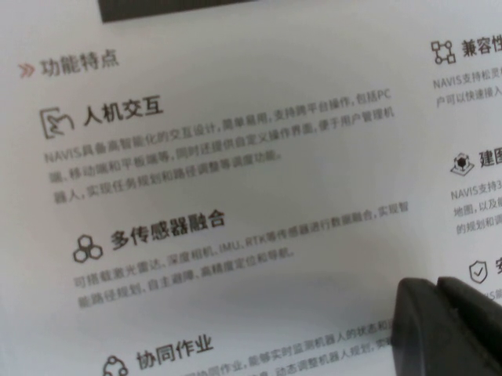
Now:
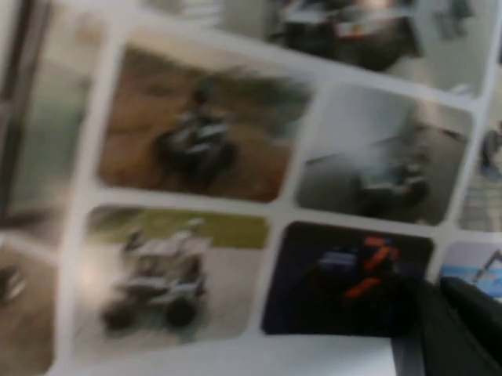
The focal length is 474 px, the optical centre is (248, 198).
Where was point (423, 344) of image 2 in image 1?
on the gripper
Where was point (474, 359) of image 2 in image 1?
on the gripper
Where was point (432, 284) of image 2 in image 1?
on the gripper
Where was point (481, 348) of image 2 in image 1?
on the gripper
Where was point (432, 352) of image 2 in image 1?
on the gripper
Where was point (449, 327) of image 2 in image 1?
on the gripper
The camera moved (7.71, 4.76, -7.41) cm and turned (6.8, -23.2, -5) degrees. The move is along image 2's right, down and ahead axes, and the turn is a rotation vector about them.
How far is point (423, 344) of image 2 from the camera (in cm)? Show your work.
Same point in image 1: it moves with the camera, so can't triangulate
Depth by eye ≈ 8.2 cm
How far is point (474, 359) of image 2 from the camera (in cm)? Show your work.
Same point in image 1: it moves with the camera, so can't triangulate
Depth by eye ≈ 7.7 cm
